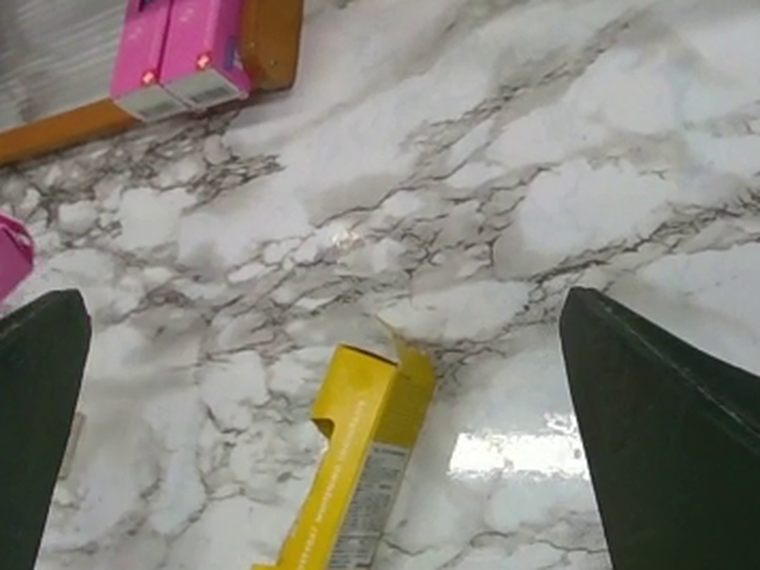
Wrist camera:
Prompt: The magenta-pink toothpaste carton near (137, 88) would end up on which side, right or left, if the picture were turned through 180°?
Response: right

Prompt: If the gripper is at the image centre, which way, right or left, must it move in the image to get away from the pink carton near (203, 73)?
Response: right

